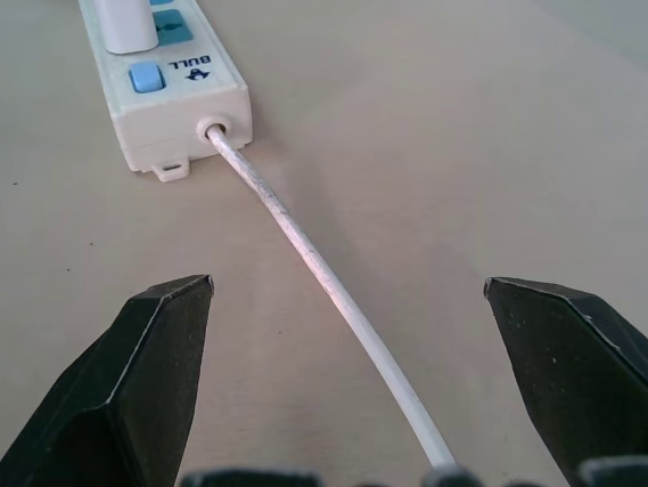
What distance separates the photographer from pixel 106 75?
0.19 m

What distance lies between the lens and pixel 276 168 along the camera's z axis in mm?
223

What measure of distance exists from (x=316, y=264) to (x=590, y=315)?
0.292 ft

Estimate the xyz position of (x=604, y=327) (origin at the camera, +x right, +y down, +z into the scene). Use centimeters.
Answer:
(4.3, 1.3, 6.9)

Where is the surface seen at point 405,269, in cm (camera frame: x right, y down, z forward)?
(3.3, 1.1, 18.3)

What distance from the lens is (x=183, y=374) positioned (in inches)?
3.24

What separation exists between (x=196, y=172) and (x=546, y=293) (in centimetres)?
17.7

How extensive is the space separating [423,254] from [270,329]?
7.4 centimetres

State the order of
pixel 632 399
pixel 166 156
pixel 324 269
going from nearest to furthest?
pixel 632 399 → pixel 324 269 → pixel 166 156

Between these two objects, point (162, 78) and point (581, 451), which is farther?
point (162, 78)

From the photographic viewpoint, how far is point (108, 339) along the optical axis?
66mm

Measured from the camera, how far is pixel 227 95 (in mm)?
194

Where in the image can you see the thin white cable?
(321, 282)

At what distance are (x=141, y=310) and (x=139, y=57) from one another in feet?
0.55

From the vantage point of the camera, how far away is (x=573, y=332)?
0.07m

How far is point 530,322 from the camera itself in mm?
86

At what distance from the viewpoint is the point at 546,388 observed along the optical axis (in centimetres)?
8.0

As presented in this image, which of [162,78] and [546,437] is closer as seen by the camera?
[546,437]
